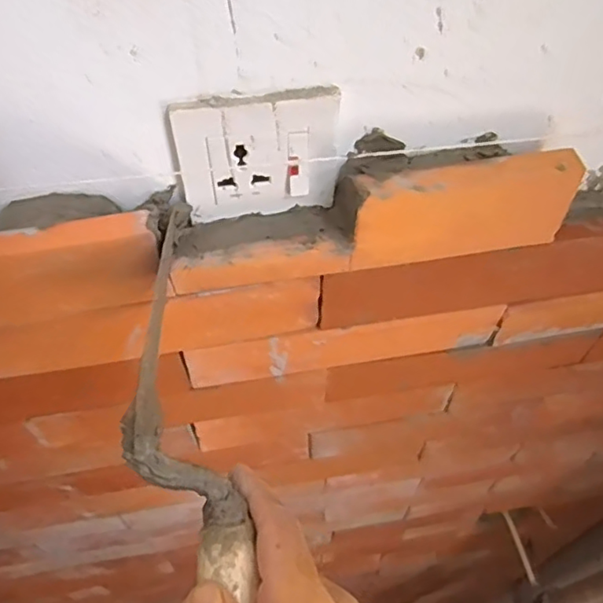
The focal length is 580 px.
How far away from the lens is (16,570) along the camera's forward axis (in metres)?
0.742

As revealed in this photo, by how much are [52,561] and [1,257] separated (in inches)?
23.38

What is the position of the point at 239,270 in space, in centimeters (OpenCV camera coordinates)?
(-3.6, -1.8, 33.3)

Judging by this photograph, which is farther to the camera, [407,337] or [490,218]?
[407,337]

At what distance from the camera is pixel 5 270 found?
30.1 cm

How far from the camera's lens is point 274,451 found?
22.82 inches

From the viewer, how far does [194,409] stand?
48.3 cm

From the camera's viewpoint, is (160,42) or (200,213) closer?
(160,42)

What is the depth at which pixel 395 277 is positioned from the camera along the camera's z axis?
0.369 m

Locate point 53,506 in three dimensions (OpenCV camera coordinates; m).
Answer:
(-0.259, 0.213, 0.609)

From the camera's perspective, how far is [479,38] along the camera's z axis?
276mm

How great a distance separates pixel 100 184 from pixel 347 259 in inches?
5.80

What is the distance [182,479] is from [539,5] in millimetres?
274

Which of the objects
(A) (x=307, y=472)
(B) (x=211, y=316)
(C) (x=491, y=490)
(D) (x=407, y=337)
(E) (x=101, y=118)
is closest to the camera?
(E) (x=101, y=118)

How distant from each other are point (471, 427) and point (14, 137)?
1.677 feet

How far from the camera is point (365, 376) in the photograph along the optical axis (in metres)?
0.481

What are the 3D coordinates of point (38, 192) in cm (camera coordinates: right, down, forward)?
(-14.5, -6.0, 31.0)

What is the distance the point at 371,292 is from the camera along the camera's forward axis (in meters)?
0.380

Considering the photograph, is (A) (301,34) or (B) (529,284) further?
(B) (529,284)

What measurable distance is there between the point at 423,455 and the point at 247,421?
241mm

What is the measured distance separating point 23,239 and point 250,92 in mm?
141

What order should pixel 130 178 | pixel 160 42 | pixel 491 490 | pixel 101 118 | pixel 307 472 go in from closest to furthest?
pixel 160 42, pixel 101 118, pixel 130 178, pixel 307 472, pixel 491 490

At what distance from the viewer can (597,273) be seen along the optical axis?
40.8 centimetres
